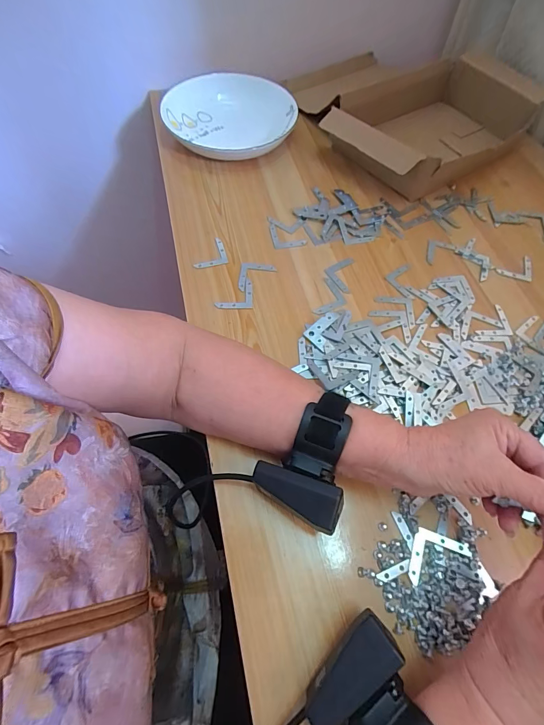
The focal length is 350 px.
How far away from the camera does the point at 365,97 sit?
22.53 inches

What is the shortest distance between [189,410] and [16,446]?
0.435 ft

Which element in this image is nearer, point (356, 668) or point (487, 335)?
point (356, 668)

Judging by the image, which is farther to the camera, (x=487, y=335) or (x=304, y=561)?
(x=487, y=335)

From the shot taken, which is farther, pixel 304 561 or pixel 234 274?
pixel 234 274

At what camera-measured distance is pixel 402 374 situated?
35.4 centimetres

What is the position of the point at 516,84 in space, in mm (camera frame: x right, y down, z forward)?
(452, -515, 640)

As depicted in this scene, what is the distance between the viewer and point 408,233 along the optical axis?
0.470 metres

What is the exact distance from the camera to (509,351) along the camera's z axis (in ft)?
1.249

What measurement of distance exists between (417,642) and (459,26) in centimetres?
107.3

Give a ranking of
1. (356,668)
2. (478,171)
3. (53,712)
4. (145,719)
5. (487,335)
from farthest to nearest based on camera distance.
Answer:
(478,171) → (487,335) → (356,668) → (145,719) → (53,712)

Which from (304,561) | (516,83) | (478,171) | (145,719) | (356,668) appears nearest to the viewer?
(145,719)

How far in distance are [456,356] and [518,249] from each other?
0.220 meters

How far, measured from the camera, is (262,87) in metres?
0.563

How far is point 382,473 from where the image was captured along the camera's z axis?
0.254 meters

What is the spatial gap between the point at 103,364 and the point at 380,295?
314 millimetres

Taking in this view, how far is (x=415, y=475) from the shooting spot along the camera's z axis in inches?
9.33

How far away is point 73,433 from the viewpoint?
19.2 centimetres

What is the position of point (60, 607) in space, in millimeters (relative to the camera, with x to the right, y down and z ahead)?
(-101, 117, 166)

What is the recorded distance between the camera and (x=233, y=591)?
270 millimetres

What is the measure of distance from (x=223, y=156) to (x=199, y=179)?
0.057 meters

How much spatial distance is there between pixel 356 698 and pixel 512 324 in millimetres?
386

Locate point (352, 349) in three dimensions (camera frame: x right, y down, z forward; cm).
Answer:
(8.6, -1.4, 36.8)
